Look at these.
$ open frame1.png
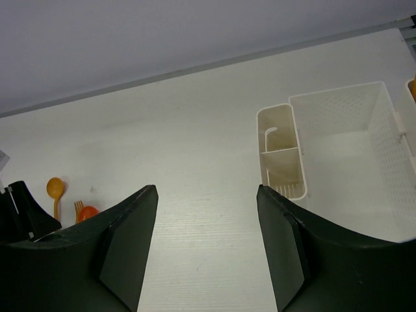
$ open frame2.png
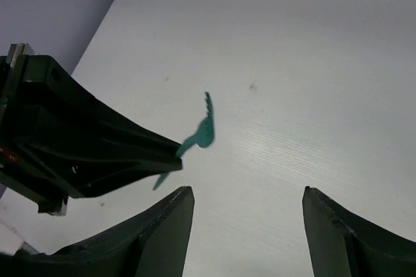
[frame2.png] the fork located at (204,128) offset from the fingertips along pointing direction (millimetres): 77
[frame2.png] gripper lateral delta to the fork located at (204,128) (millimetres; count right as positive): -31
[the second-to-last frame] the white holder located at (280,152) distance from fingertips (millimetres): 166
